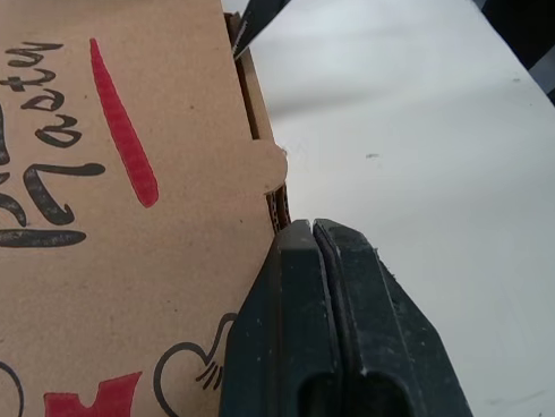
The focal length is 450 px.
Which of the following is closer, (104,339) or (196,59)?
(104,339)

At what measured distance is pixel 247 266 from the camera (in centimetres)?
9.6

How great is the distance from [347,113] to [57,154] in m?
0.151

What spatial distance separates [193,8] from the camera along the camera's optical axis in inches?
5.39

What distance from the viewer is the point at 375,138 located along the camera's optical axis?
8.73 inches

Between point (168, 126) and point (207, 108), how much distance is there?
0.011 metres

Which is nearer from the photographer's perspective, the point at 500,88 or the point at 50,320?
the point at 50,320

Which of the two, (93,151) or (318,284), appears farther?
(93,151)

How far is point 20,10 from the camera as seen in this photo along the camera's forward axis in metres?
0.135

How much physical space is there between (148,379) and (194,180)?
0.044m

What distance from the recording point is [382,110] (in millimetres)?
231

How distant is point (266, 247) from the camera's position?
3.88 inches

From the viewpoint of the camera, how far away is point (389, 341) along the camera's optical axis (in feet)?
0.201

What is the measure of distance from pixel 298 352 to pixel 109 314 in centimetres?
5.0

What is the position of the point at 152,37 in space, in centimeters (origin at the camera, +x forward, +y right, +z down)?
(13.1, -3.7, -5.1)

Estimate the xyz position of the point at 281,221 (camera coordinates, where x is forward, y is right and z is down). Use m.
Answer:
(0.108, 0.001, 0.003)

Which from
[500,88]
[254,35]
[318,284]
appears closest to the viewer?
[318,284]

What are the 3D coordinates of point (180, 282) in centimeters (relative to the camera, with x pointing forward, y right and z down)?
(9.5, -2.0, 1.6)

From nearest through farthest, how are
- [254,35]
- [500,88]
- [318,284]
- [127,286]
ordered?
[318,284], [127,286], [254,35], [500,88]

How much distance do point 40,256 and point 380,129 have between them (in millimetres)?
171

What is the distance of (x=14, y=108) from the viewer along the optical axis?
4.74 inches

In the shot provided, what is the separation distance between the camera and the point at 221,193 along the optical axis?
10.4 centimetres
